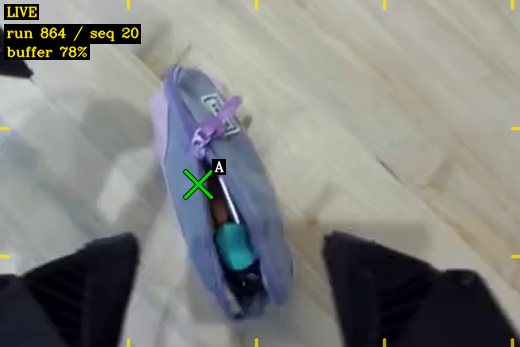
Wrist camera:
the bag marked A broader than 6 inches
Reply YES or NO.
NO
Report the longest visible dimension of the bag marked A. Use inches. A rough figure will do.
~9 inches
